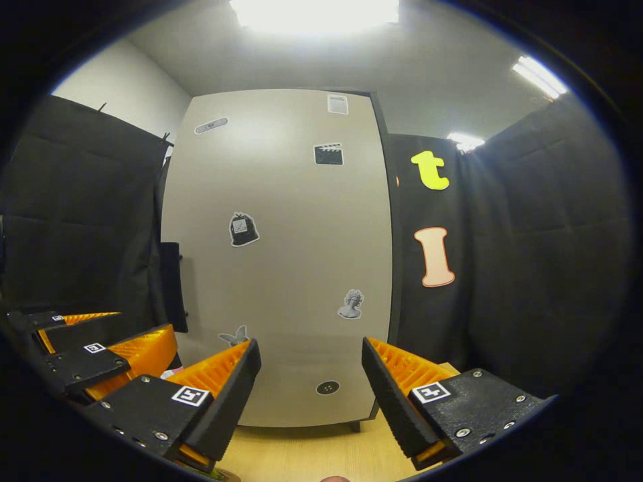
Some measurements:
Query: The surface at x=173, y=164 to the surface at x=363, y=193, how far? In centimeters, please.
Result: Around 30.4cm.
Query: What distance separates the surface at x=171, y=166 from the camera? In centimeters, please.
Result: Around 25.5cm.
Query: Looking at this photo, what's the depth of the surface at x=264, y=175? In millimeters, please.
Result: Around 285mm.
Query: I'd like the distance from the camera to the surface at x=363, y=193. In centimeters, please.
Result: Around 31.3cm.
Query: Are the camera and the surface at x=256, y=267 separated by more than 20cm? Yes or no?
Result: Yes.
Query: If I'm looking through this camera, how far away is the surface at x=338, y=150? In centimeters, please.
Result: Around 31.2cm.
